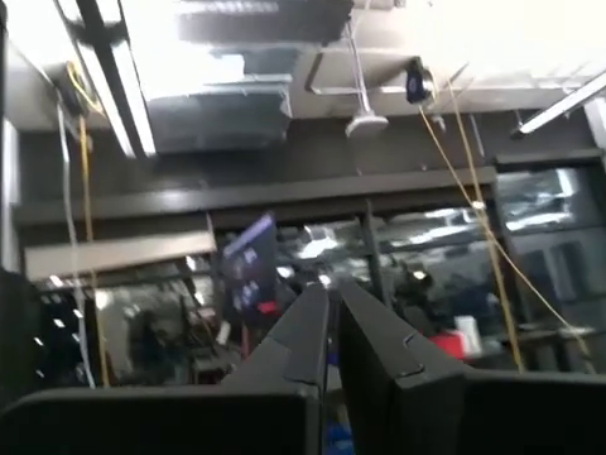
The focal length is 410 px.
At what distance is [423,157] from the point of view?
389.4 centimetres

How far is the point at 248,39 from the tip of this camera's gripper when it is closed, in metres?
2.189

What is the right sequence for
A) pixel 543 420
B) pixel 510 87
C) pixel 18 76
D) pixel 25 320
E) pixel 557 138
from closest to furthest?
1. pixel 543 420
2. pixel 18 76
3. pixel 25 320
4. pixel 510 87
5. pixel 557 138

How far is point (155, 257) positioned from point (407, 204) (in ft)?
7.406

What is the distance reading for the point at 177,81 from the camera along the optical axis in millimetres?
2317

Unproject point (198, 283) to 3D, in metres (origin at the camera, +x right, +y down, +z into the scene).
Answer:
(-0.866, 0.464, 3.374)

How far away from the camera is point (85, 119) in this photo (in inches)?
118.95

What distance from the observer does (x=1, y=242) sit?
71.4 cm

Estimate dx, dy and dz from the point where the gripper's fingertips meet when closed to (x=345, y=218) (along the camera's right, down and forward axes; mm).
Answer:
(371, -105, 3630)

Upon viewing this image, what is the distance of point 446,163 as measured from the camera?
3.936 m

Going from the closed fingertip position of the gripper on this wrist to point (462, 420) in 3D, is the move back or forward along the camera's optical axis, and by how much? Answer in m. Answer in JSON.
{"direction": "back", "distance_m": 0.069}

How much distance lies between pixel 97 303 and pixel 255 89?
2.066 meters

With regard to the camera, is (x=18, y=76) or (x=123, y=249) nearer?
(x=18, y=76)

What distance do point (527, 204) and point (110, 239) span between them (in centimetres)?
396.7

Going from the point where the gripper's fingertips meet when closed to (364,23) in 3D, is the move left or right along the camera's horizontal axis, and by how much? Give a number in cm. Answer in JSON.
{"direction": "right", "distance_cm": 37.3}

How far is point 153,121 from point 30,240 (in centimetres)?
139.3

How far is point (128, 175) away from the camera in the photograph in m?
3.231

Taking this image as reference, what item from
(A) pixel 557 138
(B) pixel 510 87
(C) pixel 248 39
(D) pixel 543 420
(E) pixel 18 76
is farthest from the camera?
(A) pixel 557 138

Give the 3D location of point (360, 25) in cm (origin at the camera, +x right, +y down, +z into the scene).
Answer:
(35.9, -127.0, 259.2)

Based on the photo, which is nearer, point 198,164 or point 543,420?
point 543,420

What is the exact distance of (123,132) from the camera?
2246 millimetres

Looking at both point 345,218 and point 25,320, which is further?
point 345,218

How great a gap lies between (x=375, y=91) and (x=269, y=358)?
354.8cm

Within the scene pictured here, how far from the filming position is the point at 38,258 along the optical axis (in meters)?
3.058

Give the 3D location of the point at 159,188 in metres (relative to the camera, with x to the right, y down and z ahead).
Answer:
(-1.158, -0.311, 3.271)

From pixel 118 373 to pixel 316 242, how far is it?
193.4 cm

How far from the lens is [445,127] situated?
4.014 m
